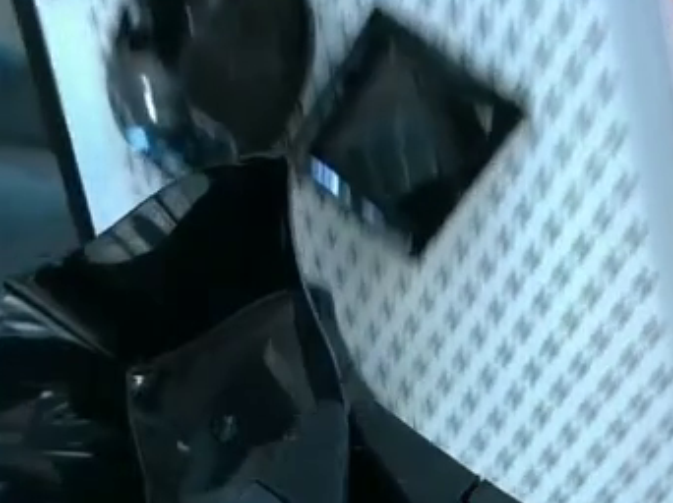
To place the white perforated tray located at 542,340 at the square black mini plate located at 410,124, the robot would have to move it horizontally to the left in the image.
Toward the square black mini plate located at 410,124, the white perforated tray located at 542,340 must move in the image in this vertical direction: up.
